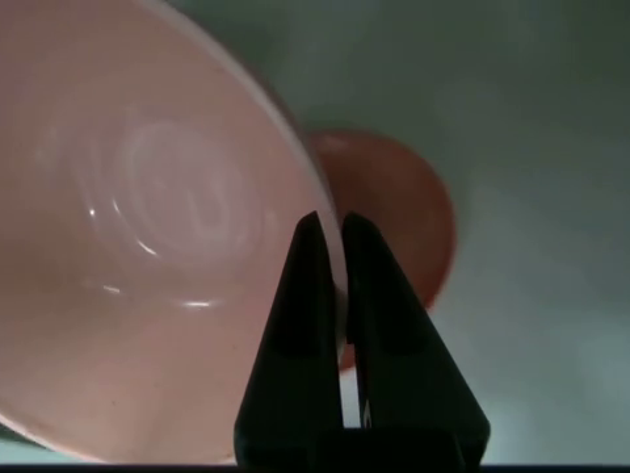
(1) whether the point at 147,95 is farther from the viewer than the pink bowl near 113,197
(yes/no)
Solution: no
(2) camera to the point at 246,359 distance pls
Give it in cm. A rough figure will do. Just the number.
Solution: 15
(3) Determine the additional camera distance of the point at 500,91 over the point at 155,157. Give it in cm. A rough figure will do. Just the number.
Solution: 8
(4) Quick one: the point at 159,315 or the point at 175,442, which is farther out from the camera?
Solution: point at 159,315
